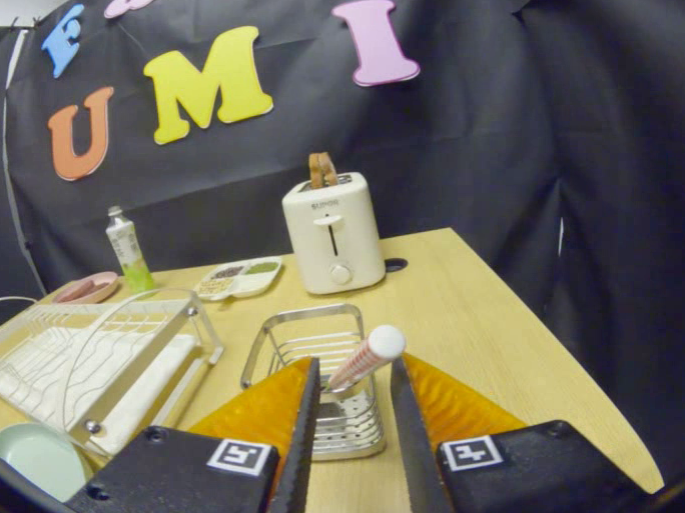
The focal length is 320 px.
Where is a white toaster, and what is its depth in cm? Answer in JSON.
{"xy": [329, 216], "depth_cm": 41.9}
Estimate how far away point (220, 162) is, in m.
0.730
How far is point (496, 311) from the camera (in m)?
0.322
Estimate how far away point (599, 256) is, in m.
0.626
